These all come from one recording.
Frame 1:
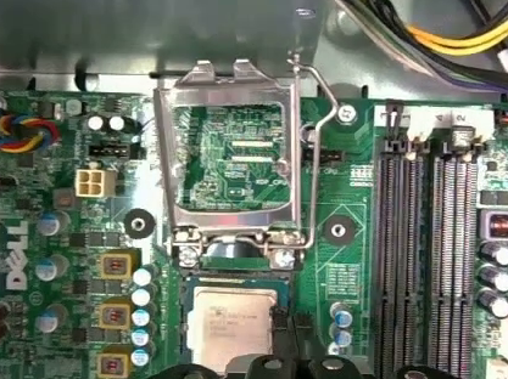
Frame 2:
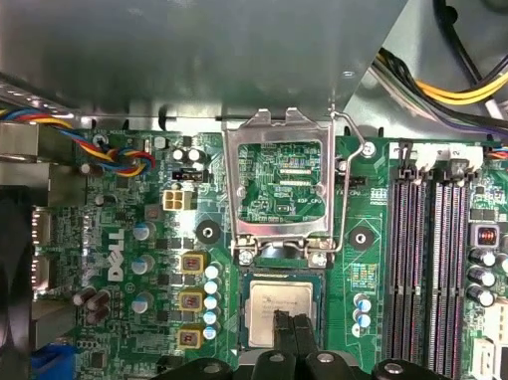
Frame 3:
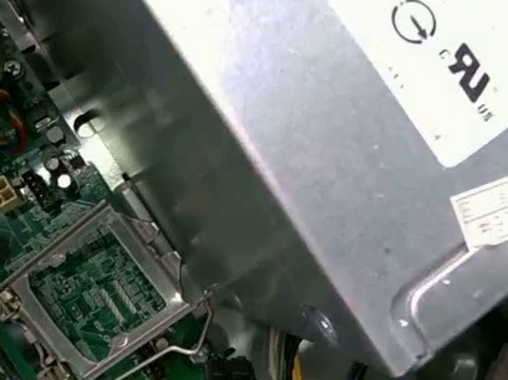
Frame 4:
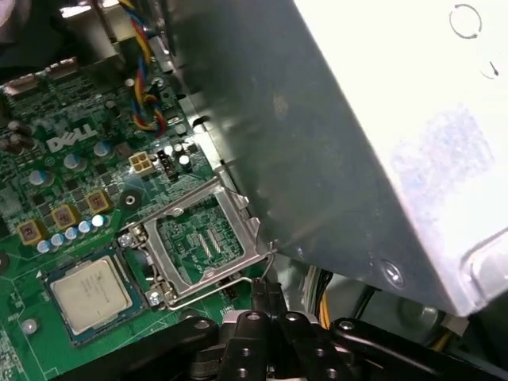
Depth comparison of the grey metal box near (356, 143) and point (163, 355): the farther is point (163, 355).
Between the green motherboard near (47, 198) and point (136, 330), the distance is 8.8 centimeters.
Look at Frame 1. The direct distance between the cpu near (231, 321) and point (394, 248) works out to 6.5 centimeters.
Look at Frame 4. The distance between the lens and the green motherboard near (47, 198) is 17.3 centimeters.
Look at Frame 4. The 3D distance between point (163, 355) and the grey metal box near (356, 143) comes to 7.9 centimeters.
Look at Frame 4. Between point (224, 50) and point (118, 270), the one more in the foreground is point (224, 50).
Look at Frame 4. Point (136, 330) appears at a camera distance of 17.3 centimeters.
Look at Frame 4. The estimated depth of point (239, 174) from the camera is 16.9 centimeters.
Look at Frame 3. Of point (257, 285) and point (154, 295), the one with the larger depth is point (154, 295).
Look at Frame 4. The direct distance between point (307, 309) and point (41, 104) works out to 19.3 centimeters.
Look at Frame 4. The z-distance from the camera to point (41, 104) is 17.7 centimeters.
